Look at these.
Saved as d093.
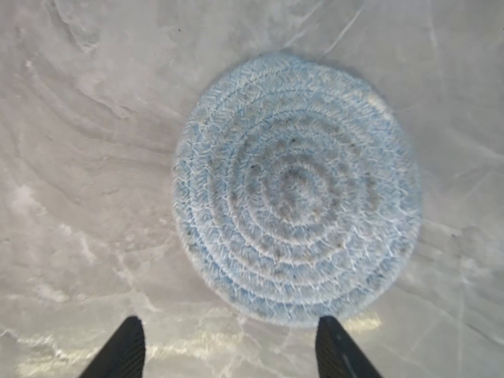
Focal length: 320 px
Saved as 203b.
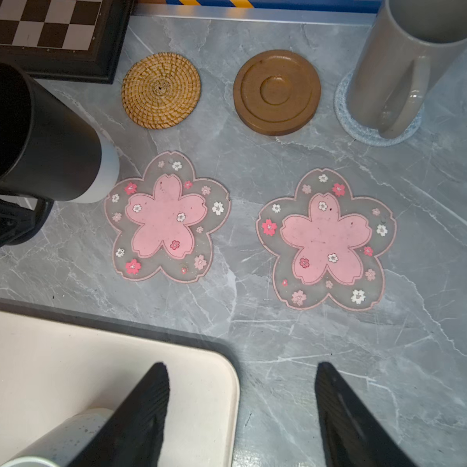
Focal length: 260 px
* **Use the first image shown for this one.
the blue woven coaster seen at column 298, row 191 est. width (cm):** 10.4
